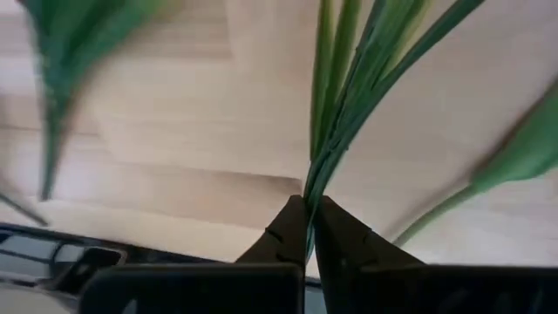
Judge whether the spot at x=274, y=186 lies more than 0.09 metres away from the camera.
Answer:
Yes.
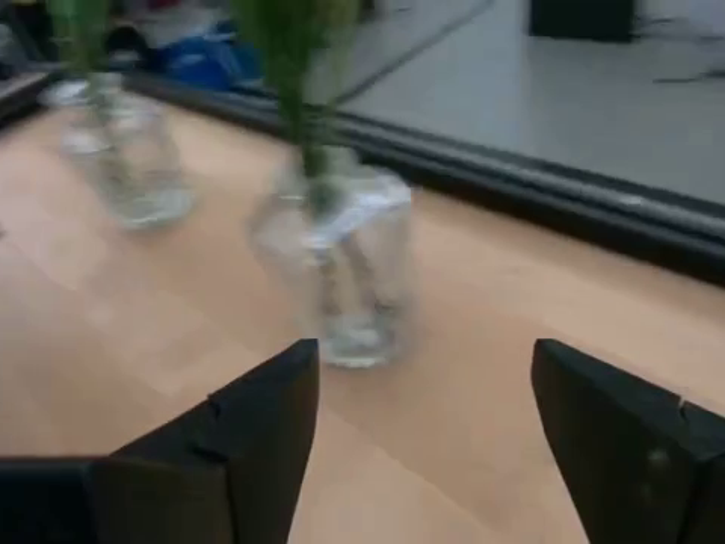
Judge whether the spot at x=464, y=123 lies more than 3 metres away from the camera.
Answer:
No.
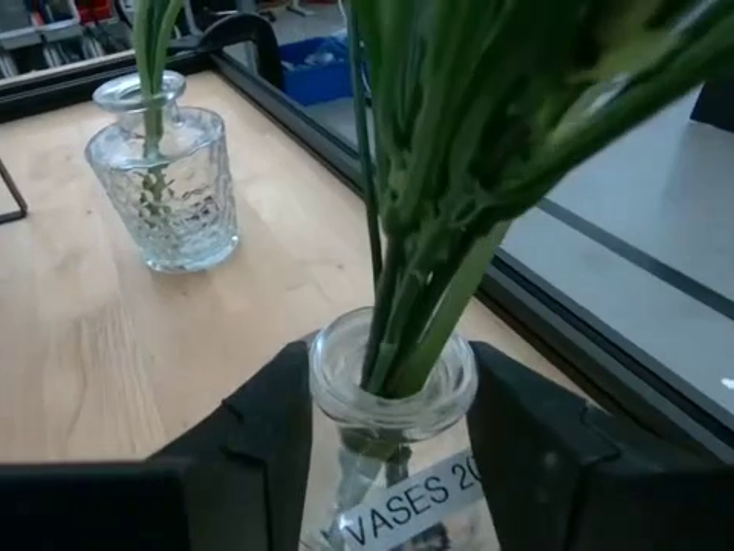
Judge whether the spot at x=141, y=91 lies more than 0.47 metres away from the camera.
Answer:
No.
